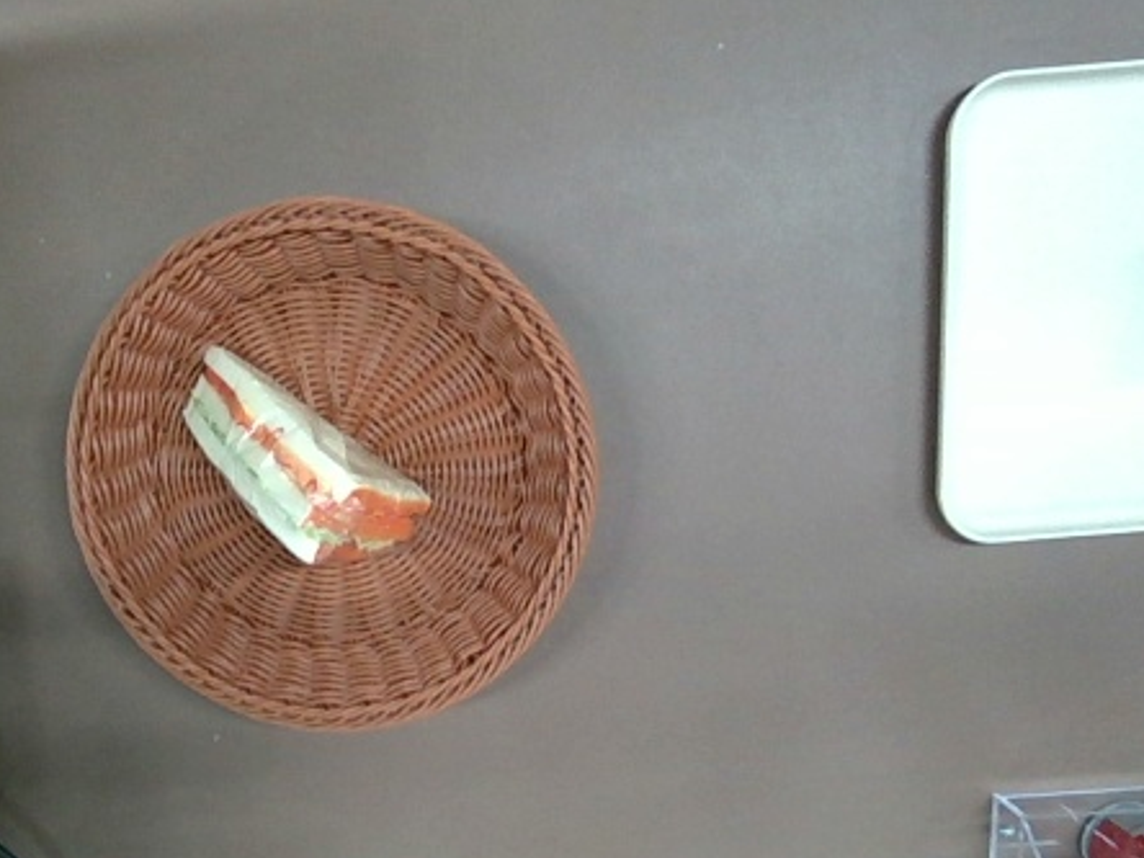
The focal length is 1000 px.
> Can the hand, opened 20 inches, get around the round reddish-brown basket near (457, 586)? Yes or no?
yes
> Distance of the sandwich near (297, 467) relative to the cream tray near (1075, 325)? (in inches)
18.1
